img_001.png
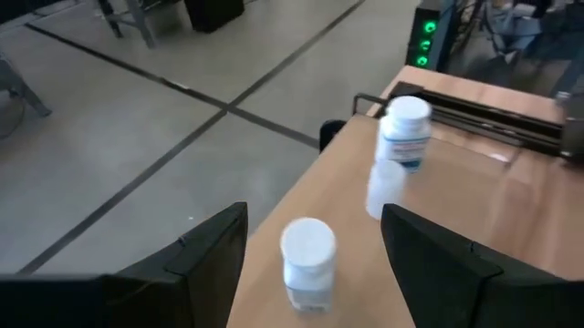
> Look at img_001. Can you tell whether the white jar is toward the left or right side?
right
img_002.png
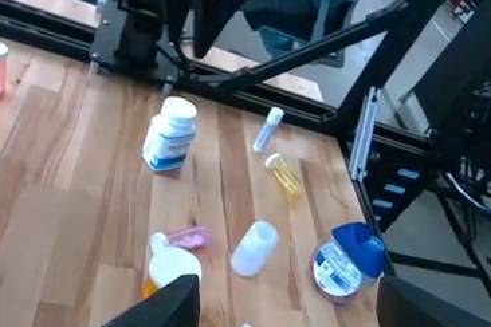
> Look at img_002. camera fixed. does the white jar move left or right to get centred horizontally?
right
